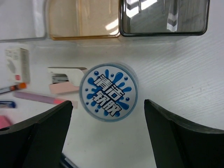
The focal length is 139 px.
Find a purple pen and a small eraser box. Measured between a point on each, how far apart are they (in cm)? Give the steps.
Purple pen: pixel (38, 97), depth ≈ 23.6 cm
Small eraser box: pixel (15, 63), depth ≈ 22.1 cm
Gap across the image ≈ 6.3 cm
Depth gap = 23.6 - 22.1 = 1.5 cm
Distance = √(gap across the image² + depth gap²) = √(6.3² + 1.5²) = 6.5 cm
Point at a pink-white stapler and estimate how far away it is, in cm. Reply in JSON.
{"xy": [66, 79], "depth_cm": 20.2}
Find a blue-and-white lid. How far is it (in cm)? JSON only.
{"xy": [108, 91], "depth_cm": 14.7}
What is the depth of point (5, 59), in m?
0.241
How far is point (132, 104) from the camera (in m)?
0.146
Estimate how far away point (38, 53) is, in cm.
22.8
